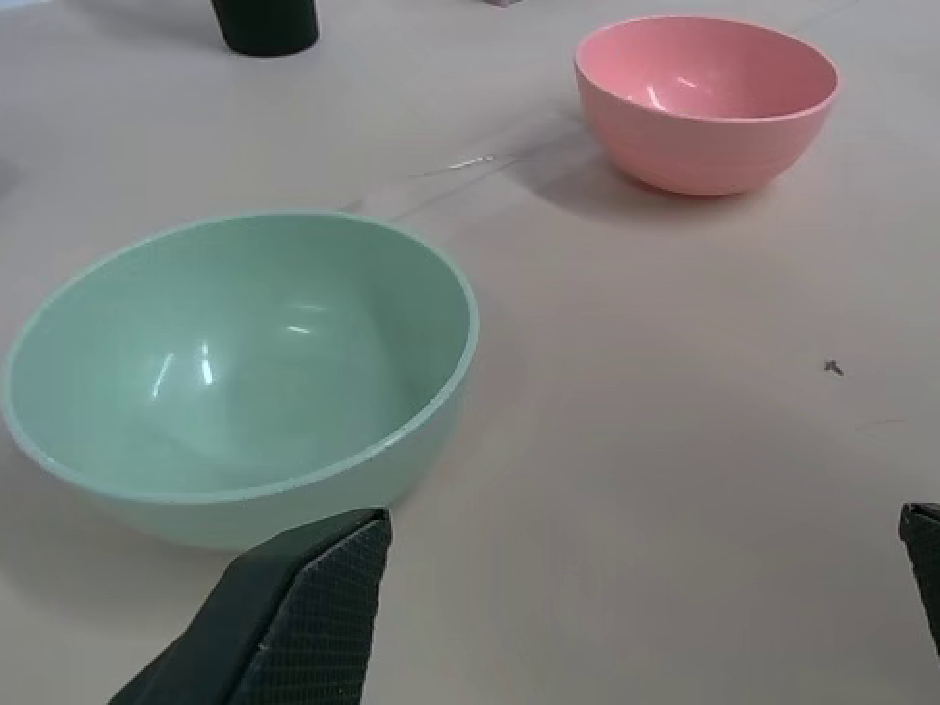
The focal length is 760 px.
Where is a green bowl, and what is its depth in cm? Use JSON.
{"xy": [241, 378], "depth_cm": 28.0}
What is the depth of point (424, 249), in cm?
26.1
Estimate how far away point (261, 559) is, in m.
0.08
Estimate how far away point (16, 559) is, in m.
0.24
